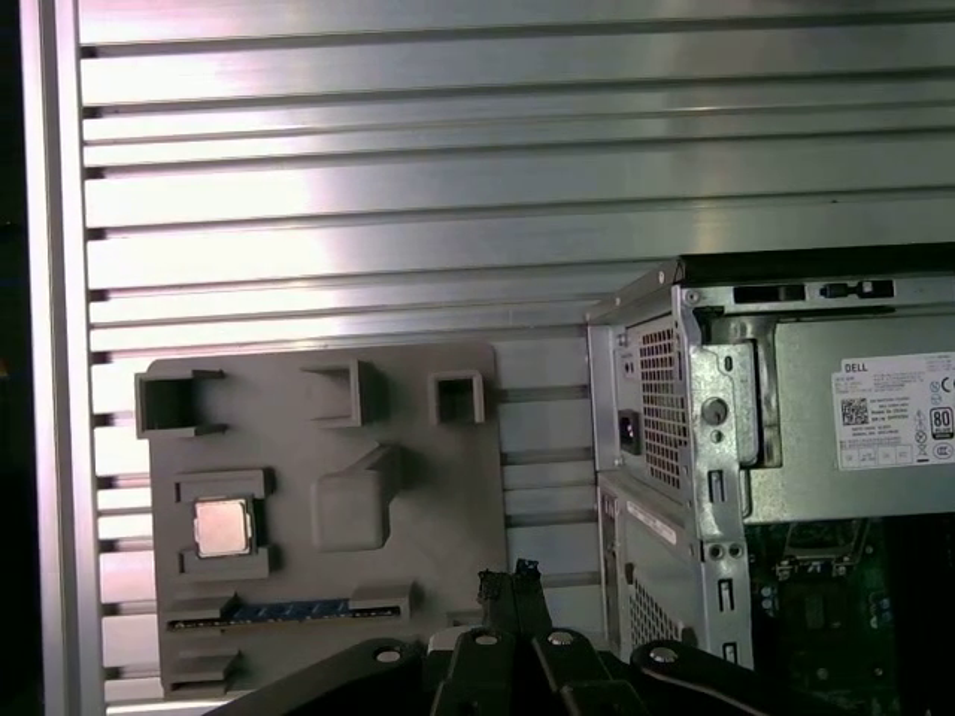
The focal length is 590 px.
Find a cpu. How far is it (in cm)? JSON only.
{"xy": [223, 527], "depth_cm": 35.3}
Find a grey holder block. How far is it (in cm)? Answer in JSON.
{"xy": [434, 507], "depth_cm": 37.0}
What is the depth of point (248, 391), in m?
0.369
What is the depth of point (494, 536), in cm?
37.1
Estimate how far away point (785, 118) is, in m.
0.390
